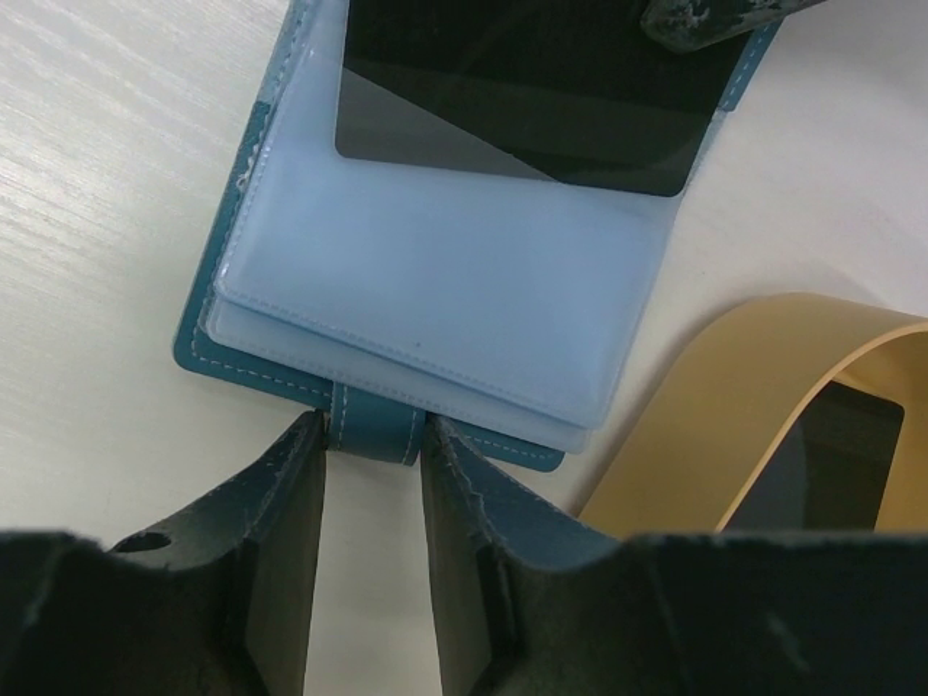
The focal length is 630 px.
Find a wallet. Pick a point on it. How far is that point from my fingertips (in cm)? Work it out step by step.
Where the fingertips would meet: at (370, 421), depth ≈ 15.0 cm
Wallet: at (416, 290), depth ≈ 13.0 cm
Ahead = object depth - fingertip depth = 13.0 - 15.0 = -2.0 cm
Right of the fingertips ≈ 1.0 cm
Down from the fingertips ≈ -2.9 cm
Straight-line distance = sqrt(ahead^2 + right^2 + down^2) = sqrt((-2.0)^2 + 1.0^2 + (-2.9)^2) = 3.7 cm
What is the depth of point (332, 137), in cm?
12.2
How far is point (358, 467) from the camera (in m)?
0.159
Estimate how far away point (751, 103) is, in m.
0.155
